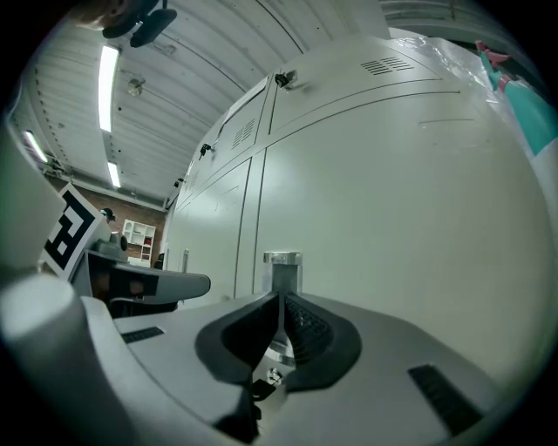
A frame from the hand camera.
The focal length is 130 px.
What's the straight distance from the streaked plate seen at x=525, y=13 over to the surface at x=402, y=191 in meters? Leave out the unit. not in the image
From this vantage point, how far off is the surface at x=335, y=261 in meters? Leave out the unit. 0.089
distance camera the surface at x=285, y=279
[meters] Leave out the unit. 0.113
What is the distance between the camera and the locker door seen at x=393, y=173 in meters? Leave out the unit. 0.076
